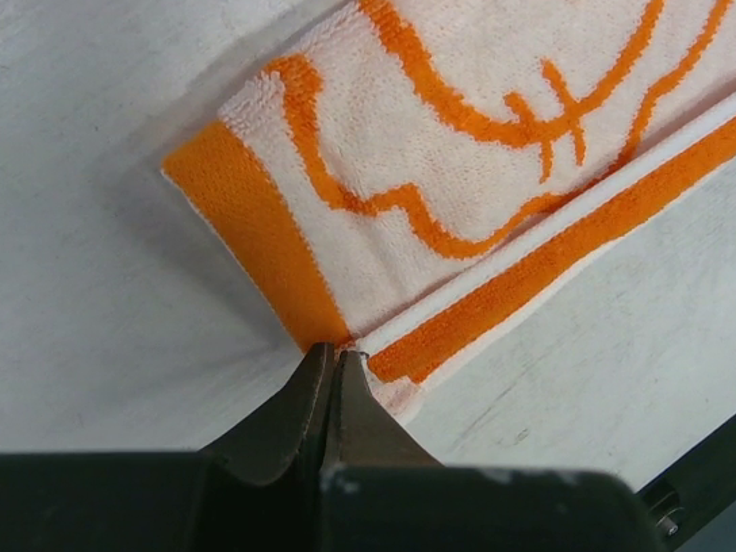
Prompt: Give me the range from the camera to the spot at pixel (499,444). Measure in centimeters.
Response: ~22.9cm

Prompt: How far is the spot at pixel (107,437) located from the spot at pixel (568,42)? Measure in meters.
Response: ~0.164m

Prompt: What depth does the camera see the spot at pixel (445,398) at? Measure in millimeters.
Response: ~197mm

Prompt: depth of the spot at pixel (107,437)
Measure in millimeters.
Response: ~140mm

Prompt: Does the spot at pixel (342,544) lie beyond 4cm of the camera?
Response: nope

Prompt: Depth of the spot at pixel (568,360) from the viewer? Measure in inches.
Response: ~8.7in

